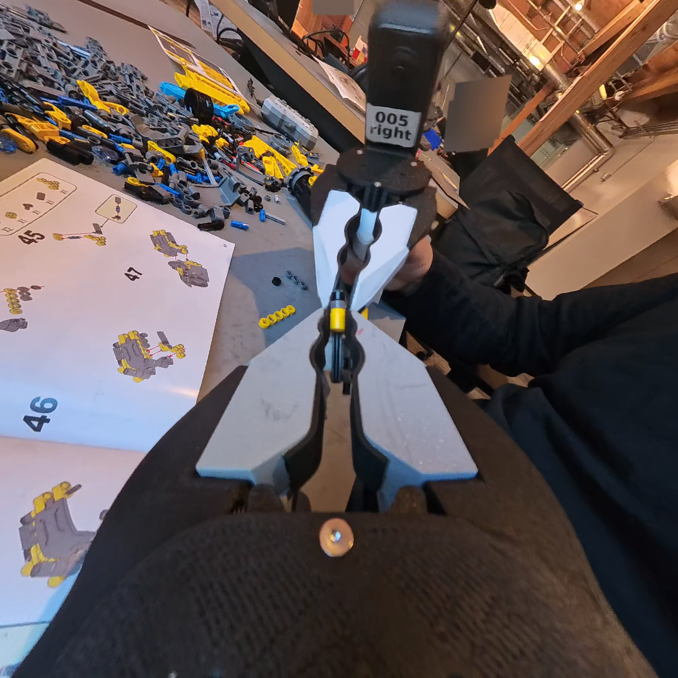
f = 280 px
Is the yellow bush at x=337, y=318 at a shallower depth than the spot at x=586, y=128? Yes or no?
Yes

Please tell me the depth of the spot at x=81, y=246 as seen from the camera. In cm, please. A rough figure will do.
It's about 16 cm away.

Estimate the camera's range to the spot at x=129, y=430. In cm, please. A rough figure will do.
Roughly 12 cm from the viewpoint.

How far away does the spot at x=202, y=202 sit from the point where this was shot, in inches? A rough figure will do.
Around 10 in.

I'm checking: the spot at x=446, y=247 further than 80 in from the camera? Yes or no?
No

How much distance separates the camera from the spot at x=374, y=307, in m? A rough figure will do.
Around 0.33 m.

